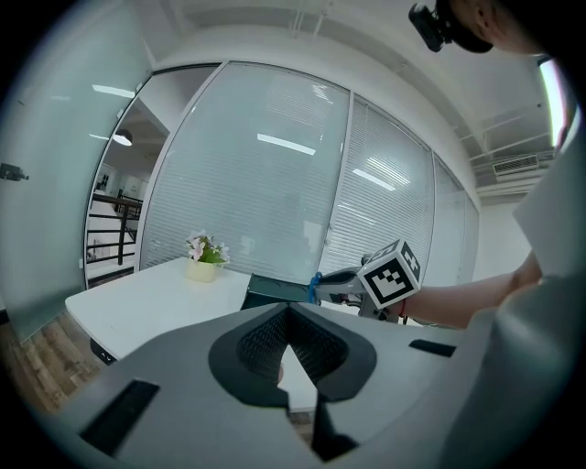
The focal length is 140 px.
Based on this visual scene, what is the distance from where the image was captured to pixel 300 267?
78.4cm

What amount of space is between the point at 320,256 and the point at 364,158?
777mm

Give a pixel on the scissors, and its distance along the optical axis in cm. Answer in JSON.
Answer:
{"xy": [315, 288], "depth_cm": 26.7}

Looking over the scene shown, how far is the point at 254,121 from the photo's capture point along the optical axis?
0.718 metres

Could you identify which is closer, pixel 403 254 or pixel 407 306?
pixel 403 254

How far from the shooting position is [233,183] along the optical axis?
2.336 ft

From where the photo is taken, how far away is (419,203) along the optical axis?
0.982 m

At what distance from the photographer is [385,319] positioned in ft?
0.635

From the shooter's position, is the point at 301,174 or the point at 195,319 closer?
the point at 195,319

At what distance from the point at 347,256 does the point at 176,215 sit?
1066 millimetres

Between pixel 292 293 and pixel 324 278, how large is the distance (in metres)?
0.214

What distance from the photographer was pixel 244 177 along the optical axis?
720 millimetres

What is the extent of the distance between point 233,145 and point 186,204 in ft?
1.456

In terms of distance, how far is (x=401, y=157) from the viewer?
3.119ft

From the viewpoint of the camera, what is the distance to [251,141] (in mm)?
720

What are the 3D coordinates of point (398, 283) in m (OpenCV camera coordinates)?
(0.145, 0.066, 0.157)

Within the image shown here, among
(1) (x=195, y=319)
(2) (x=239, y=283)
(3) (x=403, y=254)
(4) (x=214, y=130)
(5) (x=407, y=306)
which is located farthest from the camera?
(4) (x=214, y=130)

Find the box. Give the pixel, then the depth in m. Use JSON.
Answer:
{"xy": [272, 294], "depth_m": 0.421}

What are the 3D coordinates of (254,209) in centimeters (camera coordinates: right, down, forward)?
(-21.3, -14.2, 73.4)
